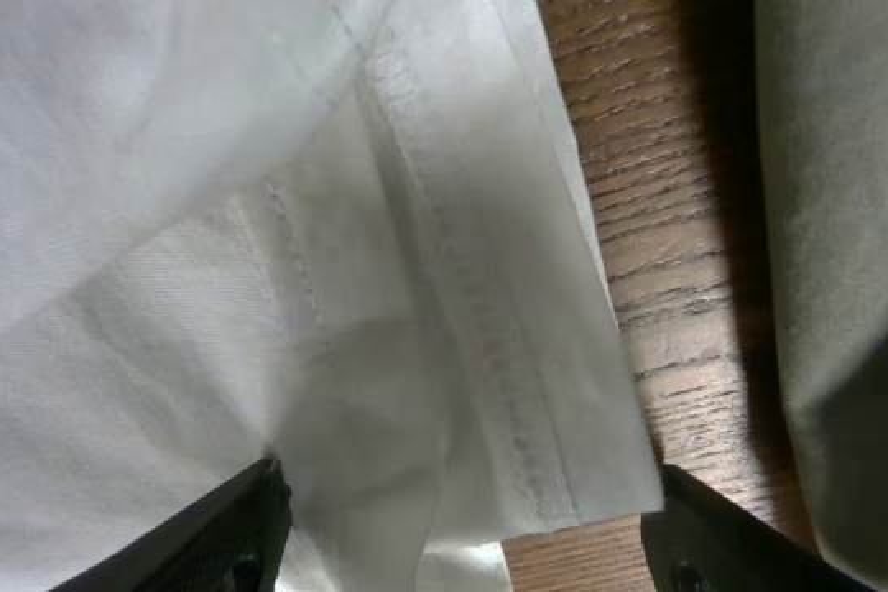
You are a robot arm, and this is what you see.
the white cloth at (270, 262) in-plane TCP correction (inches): 1.2 left / 1.6 up
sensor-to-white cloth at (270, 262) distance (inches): 3.3
